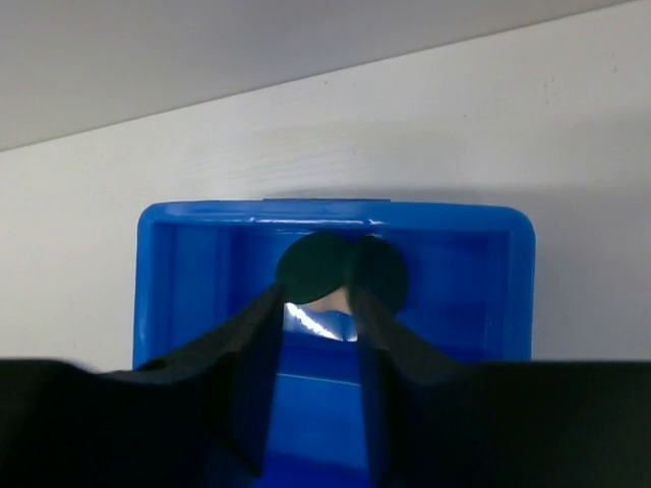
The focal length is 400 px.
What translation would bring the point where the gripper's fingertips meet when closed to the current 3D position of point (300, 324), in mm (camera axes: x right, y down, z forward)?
(-18, 39, 127)

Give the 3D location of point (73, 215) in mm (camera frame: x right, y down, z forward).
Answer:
(-222, -22, 336)

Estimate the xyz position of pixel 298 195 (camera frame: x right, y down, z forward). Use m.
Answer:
(-0.025, -0.032, 0.282)

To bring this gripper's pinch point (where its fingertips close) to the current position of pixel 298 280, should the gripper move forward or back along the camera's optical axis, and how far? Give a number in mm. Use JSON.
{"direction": "forward", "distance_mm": 86}

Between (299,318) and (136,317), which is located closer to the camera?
(136,317)

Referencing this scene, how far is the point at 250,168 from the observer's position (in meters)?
0.293

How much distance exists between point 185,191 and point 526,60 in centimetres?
25.3

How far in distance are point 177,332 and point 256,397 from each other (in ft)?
0.526

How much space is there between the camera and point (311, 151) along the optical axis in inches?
11.05

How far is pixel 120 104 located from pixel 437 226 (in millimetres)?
253

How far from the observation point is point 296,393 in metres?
0.277

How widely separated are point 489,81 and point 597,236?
11.5 centimetres

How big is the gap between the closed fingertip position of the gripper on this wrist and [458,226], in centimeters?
6.9

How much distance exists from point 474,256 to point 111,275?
281mm

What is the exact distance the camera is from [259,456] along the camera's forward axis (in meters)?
0.102

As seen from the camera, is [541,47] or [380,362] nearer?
[380,362]

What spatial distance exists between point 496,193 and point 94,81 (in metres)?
0.268

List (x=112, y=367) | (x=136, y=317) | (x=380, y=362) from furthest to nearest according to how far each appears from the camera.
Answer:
1. (x=112, y=367)
2. (x=136, y=317)
3. (x=380, y=362)

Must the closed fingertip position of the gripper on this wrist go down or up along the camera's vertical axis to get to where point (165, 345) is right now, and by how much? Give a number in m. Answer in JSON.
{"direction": "down", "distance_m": 0.041}

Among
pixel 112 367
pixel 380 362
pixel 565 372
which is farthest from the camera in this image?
pixel 112 367

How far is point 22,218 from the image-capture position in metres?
0.352

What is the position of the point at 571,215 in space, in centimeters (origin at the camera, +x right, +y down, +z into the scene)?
(14.1, -1.6, 23.7)

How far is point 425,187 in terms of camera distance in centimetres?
25.9

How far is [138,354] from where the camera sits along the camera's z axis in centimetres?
21.6

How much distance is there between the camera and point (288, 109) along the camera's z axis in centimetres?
28.7

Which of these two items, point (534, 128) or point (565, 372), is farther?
point (534, 128)

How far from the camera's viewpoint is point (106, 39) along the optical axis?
213 millimetres
